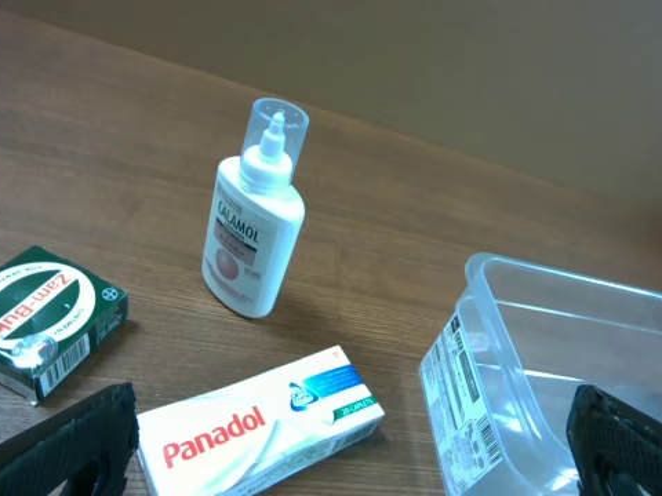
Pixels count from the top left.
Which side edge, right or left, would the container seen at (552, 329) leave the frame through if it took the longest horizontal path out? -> Left
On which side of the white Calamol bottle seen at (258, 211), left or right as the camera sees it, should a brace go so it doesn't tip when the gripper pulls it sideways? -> Right
